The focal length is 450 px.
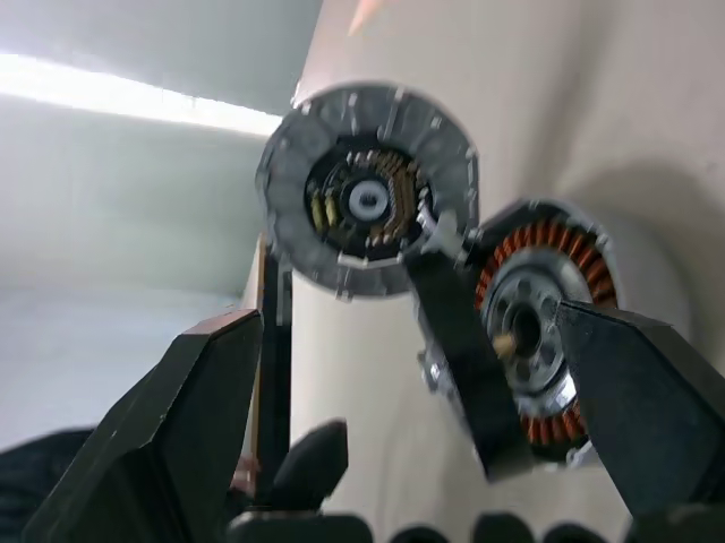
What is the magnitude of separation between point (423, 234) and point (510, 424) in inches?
3.50

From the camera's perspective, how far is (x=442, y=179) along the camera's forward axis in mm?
178

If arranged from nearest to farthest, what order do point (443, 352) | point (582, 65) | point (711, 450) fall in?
point (711, 450) → point (443, 352) → point (582, 65)

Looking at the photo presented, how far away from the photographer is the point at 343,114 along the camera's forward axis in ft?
0.55

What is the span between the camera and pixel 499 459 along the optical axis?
126 mm

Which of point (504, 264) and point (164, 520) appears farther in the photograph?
point (504, 264)

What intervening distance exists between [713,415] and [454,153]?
12.9 cm

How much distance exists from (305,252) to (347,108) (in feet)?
0.21

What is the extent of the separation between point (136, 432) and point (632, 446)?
0.262ft

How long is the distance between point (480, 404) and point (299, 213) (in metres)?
0.11

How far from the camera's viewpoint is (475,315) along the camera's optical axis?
0.445 feet

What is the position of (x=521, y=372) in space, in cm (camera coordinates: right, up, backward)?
(5.9, -3.7, -15.7)

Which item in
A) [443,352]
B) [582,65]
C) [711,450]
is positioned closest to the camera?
[711,450]

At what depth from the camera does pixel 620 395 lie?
8.0 centimetres

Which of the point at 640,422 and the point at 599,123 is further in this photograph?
the point at 599,123

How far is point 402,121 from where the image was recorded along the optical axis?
0.554 feet

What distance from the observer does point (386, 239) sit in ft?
0.64

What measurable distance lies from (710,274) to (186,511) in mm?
148

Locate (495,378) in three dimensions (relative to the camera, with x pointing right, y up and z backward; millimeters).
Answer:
(40, -31, -126)

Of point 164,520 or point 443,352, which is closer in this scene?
point 164,520

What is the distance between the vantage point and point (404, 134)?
172 mm

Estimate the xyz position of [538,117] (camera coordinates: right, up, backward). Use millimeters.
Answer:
(86, 71, -209)

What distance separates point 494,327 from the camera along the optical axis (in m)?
0.17
